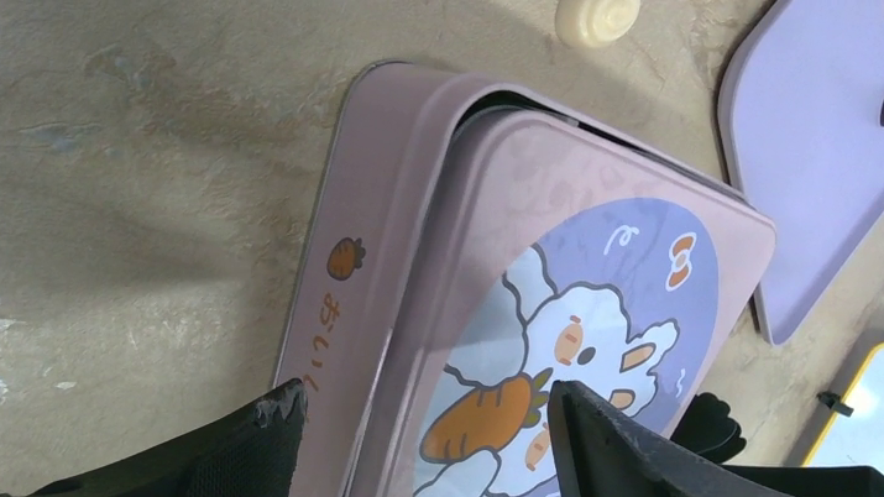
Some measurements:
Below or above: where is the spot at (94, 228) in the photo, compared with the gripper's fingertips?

Above.

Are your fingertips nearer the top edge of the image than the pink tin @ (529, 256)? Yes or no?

No.

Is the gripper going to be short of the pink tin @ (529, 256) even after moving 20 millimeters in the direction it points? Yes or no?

Yes.

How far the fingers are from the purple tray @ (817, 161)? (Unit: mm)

385

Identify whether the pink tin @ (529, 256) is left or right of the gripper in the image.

right

